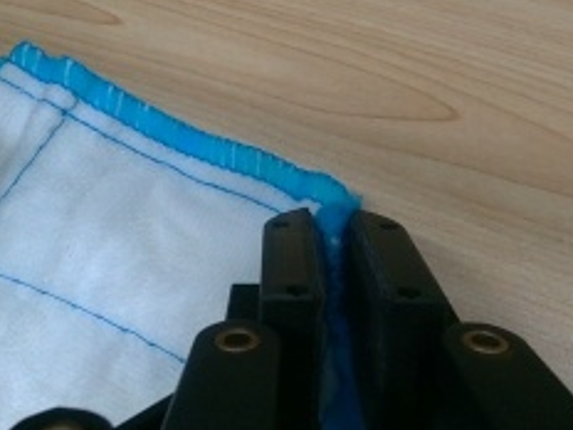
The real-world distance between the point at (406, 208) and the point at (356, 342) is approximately 46mm.
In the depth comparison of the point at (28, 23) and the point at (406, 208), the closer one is the point at (406, 208).
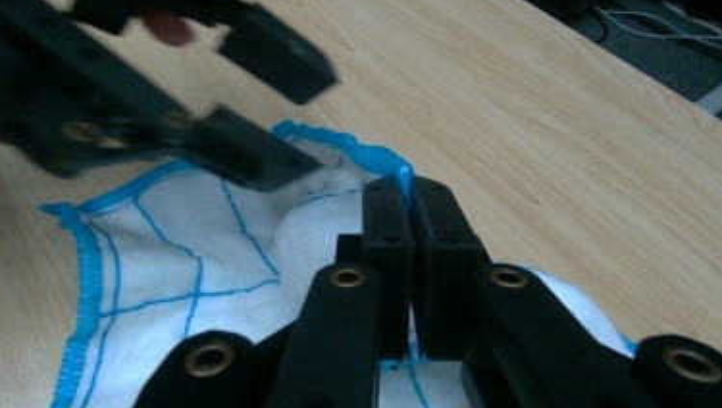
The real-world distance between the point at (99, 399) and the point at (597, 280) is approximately 238mm.
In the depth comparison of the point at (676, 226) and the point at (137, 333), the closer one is the point at (137, 333).
